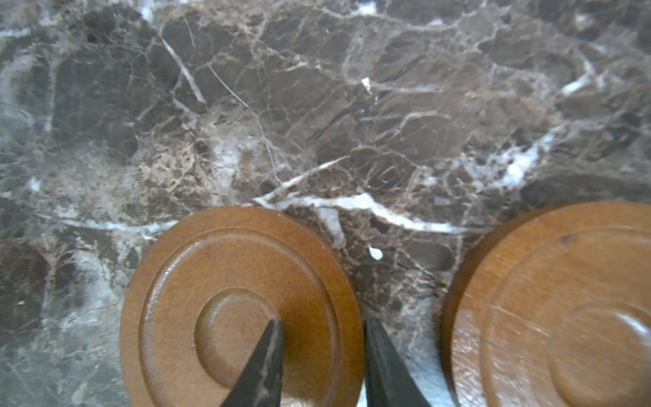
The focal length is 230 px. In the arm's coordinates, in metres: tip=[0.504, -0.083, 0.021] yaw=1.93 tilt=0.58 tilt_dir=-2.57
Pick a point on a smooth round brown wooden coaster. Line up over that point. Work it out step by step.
Smooth round brown wooden coaster: pixel (238, 267)
Spot straight below the gripper: (320, 336)
Error right in the image ≈ -0.034 m
Error up in the image ≈ 0.026 m
Image right, in the arm's axes = (cos(yaw), sin(yaw)) = (cos(1.93), sin(1.93)) = (-0.352, 0.936)
Image up, in the arm's axes = (-sin(yaw), cos(yaw)) = (-0.936, -0.352)
Move = error right * image right + error up * image up = -0.034 * (-0.352, 0.936) + 0.026 * (-0.936, -0.352) = (-0.012, -0.041) m
New position = tip + move = (0.504, -0.083) + (-0.012, -0.041) = (0.492, -0.124) m
Length of the move = sqrt((-0.012)^2 + (-0.041)^2) = 0.043 m
Lined up before moving (within 0.02 m)? 0.043 >= 0.02, so no
